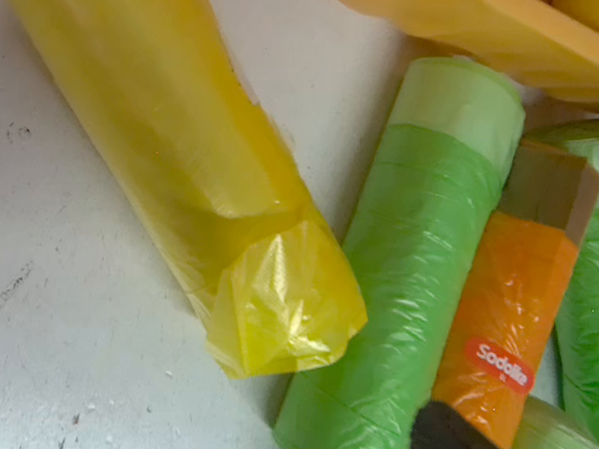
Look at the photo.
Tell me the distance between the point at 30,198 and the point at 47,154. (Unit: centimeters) 1.4 centimeters.
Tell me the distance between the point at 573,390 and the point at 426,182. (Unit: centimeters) 14.4 centimeters.
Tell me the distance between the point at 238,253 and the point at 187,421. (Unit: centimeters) 7.9 centimeters.
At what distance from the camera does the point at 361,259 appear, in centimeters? 21.2 centimeters.
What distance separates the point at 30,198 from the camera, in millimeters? 156 millimeters.
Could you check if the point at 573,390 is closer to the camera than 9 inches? Nope.
